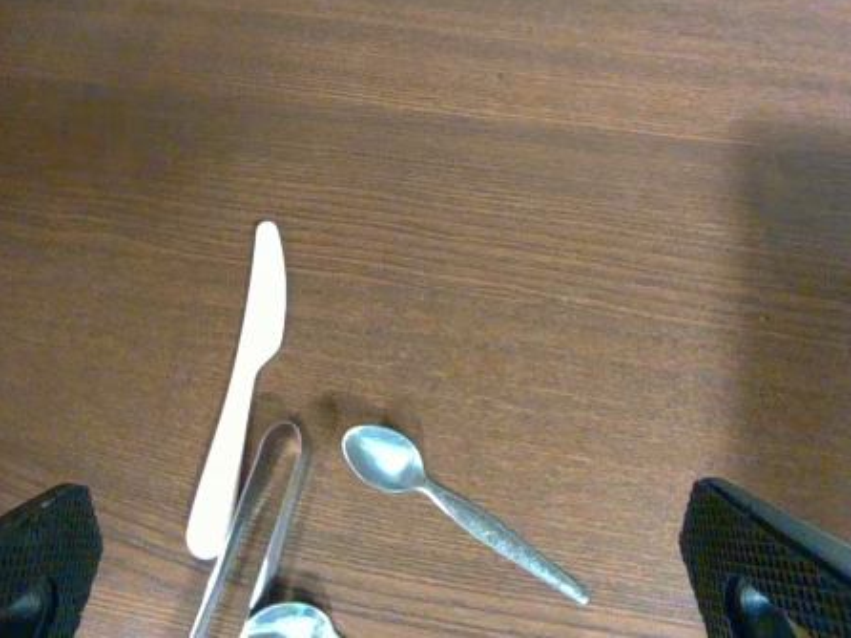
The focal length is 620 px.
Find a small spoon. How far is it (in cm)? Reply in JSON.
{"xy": [382, 455], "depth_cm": 30.6}
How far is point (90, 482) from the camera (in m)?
0.327
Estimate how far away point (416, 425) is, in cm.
31.4
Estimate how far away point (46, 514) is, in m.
0.083
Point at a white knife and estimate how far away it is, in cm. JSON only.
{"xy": [268, 277], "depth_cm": 34.5}
